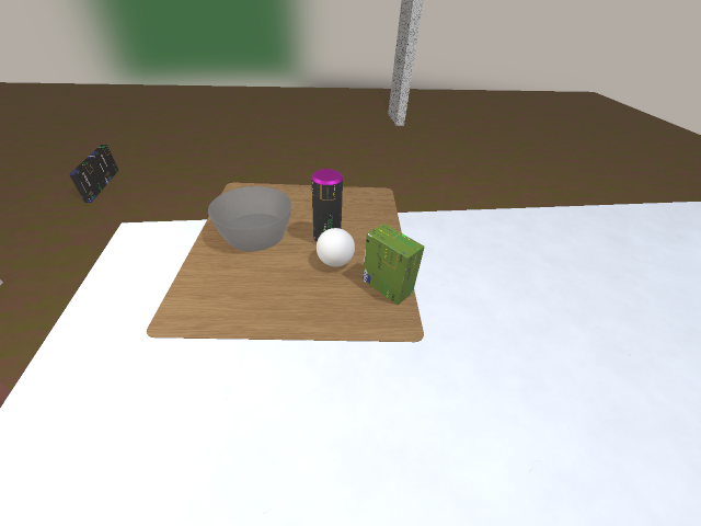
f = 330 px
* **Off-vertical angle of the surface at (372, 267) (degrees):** 0
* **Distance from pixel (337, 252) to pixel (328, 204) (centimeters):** 8.7
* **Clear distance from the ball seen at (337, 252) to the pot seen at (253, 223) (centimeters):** 7.2
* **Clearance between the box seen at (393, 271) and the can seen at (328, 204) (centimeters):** 9.9
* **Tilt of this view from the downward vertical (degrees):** 48
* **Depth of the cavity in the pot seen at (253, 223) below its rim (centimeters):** 5.4
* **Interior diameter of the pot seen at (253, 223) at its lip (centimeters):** 14.6
